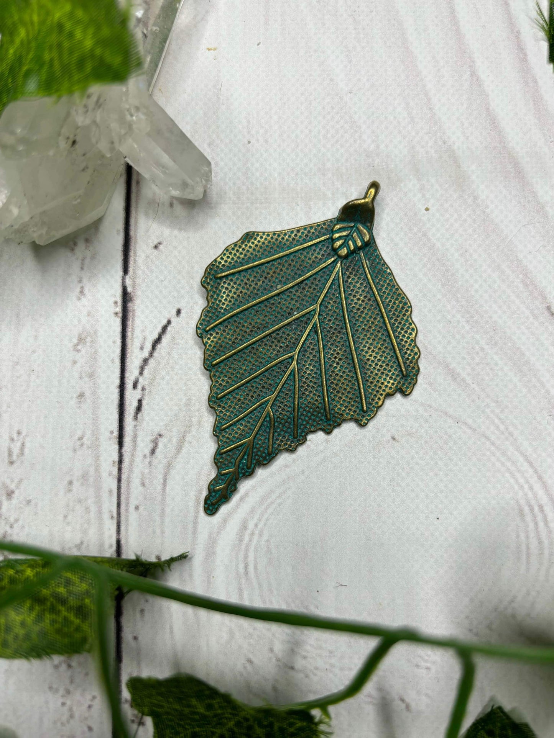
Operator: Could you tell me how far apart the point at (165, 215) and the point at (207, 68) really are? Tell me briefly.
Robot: About 35 millimeters apart.
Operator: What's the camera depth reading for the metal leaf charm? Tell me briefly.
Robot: About 173 millimeters from the camera.
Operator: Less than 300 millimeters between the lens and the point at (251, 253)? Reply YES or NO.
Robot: YES
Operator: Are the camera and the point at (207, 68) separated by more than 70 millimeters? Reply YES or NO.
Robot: YES
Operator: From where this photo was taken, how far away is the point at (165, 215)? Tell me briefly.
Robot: Approximately 179 millimeters.
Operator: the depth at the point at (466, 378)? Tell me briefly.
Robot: 172 millimeters.
